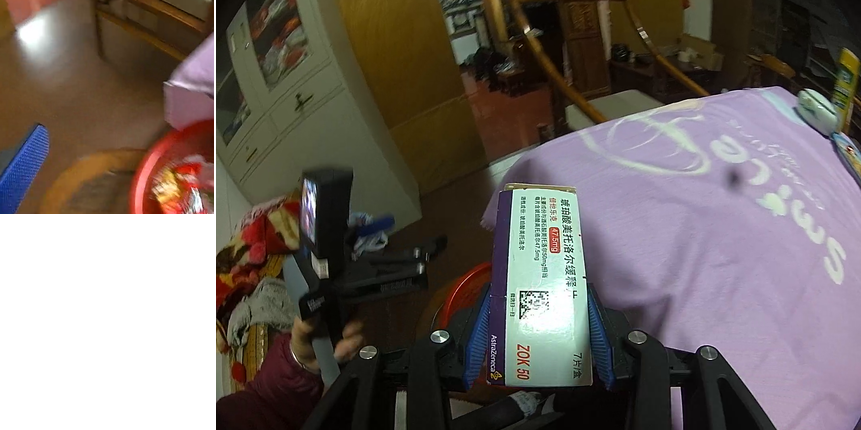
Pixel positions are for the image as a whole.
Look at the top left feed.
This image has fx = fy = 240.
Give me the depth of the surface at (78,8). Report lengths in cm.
The camera is 124.5 centimeters from the surface at (78,8).

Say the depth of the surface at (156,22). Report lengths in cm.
Estimated at 63.0 centimeters.

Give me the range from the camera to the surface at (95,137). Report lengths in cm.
Maybe 83.3 centimeters.

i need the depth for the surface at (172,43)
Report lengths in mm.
I'd say 639 millimeters.

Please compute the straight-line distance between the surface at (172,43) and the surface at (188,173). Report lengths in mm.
Around 460 millimeters.

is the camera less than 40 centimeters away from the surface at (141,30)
no

